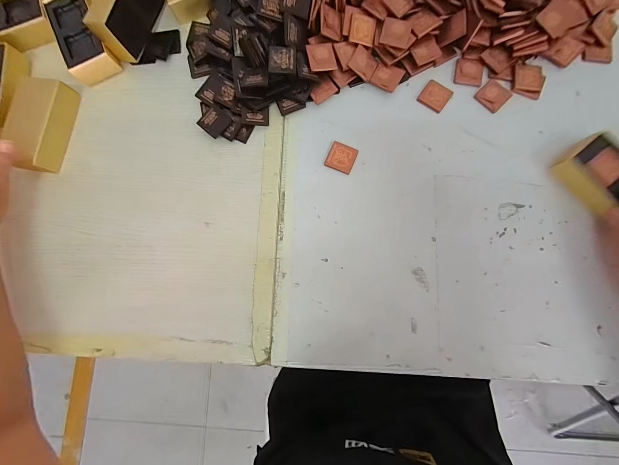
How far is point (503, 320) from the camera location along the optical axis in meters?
0.304

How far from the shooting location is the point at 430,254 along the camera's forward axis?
316 millimetres

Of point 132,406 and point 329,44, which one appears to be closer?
point 329,44

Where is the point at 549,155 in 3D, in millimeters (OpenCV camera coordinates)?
(290, -92, 323)

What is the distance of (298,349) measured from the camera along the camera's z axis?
12.10 inches

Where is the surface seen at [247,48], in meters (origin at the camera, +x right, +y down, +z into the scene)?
(-0.078, -0.232, 0.337)

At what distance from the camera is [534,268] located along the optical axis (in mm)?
312

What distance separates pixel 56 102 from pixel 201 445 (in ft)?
4.041

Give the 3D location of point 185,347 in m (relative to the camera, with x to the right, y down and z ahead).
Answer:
(-0.144, 0.133, 0.309)

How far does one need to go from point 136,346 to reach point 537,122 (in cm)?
56.6

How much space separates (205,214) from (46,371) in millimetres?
1224

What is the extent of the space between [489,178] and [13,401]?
1.869 ft

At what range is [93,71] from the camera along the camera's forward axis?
35.4cm

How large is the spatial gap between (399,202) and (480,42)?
231 millimetres

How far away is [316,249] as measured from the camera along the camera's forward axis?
322 millimetres

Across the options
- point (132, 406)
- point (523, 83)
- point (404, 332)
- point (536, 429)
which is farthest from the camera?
point (132, 406)

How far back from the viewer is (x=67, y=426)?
41.57 inches

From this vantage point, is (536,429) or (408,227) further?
(536,429)

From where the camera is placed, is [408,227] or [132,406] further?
[132,406]

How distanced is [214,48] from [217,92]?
54 millimetres

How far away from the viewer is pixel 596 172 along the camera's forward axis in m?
0.294

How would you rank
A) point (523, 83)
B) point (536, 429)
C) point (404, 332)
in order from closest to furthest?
point (404, 332) < point (523, 83) < point (536, 429)

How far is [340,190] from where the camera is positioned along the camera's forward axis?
33.0 cm
